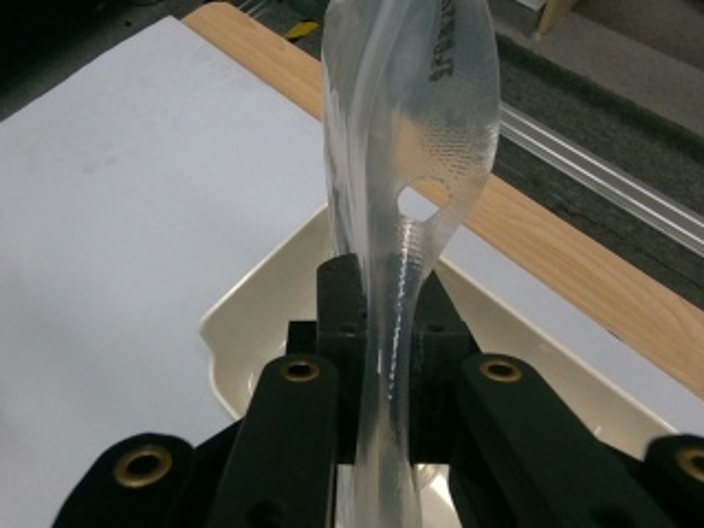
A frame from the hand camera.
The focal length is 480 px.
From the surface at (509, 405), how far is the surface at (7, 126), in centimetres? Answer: 55.4 cm
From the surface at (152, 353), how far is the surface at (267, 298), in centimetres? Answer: 11.5 cm
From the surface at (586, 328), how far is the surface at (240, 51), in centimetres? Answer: 42.9 cm
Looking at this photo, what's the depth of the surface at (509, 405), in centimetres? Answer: 6.7 cm
